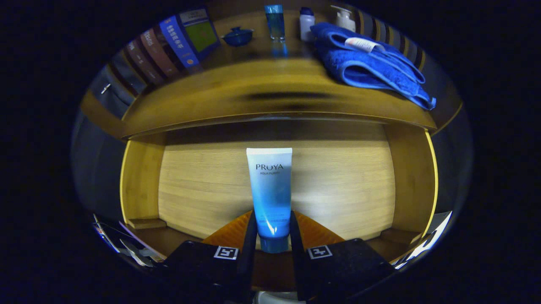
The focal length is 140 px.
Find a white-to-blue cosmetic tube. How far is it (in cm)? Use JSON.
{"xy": [270, 190], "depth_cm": 11.0}
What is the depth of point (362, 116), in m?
0.119
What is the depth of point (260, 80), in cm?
16.1
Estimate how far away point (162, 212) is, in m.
0.194
